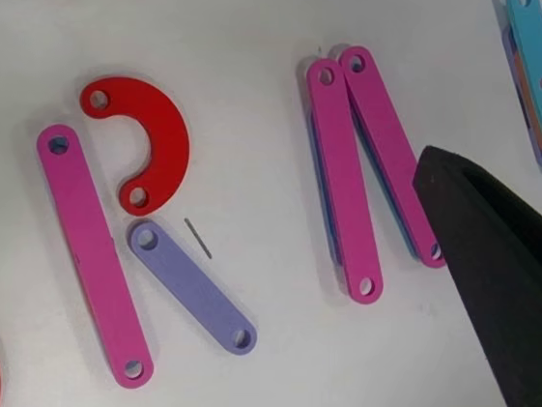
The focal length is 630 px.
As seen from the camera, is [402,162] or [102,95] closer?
[102,95]

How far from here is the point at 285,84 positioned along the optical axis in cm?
33.7

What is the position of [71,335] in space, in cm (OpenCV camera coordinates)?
(-9.5, 6.4, 28.9)

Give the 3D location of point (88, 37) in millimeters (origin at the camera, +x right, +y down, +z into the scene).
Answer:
(-87, -80, 289)

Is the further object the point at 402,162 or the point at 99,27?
the point at 402,162

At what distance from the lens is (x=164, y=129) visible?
0.302 m

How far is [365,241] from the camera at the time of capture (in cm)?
34.8

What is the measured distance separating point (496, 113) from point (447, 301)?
0.370ft

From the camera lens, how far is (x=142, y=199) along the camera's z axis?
0.993 ft

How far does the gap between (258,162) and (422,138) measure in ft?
0.333

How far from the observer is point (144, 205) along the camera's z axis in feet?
0.984

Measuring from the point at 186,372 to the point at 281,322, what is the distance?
5.7 cm

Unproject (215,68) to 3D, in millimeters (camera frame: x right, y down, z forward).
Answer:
(-29, -69, 319)

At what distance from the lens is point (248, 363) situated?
33.1 centimetres

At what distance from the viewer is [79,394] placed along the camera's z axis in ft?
0.956

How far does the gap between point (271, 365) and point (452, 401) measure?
0.117 meters

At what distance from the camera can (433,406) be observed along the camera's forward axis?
0.383 m

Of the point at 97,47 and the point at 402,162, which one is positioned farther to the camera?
the point at 402,162

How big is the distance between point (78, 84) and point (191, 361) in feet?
0.490

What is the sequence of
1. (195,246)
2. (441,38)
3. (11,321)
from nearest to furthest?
(11,321), (195,246), (441,38)

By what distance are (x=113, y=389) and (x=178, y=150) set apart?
122 mm

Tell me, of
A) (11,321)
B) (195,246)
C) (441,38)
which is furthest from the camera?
(441,38)

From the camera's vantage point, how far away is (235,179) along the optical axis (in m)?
0.325
